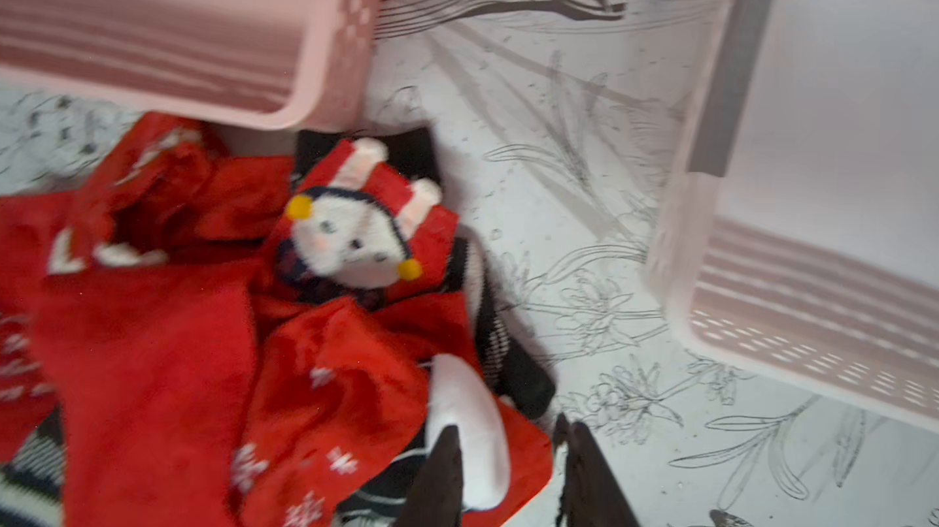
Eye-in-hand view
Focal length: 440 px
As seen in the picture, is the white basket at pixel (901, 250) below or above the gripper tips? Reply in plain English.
The white basket at pixel (901, 250) appears above the gripper tips in the picture.
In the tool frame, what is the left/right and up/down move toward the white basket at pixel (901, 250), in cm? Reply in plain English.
The in-plane displacement from the gripper axis to the white basket at pixel (901, 250) amounts to 22.1 cm right and 4.8 cm down.
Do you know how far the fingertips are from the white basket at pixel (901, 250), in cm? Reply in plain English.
Straight-line range from the fingertips to the white basket at pixel (901, 250): 27.3 cm.
